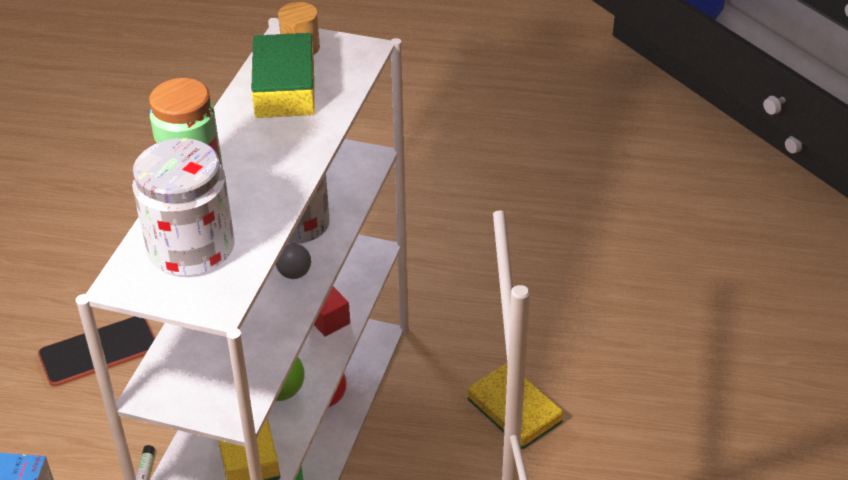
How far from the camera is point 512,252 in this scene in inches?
78.43

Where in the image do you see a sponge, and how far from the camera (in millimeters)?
(283, 75), 1430 millimeters

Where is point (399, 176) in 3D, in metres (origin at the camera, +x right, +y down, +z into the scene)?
(-0.031, -0.080, 1.677)

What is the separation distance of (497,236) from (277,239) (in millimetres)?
276

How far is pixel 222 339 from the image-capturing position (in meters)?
1.424

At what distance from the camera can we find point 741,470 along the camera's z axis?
66.76 inches

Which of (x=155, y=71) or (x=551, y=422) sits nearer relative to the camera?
(x=551, y=422)

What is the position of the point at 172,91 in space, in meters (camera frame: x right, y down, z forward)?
(-0.238, -0.140, 1.262)

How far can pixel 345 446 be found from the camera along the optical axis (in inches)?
67.76

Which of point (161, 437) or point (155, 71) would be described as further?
point (155, 71)

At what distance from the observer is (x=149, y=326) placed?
188.0 centimetres

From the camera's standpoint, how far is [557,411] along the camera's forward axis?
1.738m

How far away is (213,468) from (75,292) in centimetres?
54.8

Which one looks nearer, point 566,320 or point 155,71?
point 566,320

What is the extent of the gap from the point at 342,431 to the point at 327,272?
323 mm

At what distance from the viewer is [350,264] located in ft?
5.696

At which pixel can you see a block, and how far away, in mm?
[333,313], 1627 mm

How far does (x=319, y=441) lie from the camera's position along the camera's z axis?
1727 mm

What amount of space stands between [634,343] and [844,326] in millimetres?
300
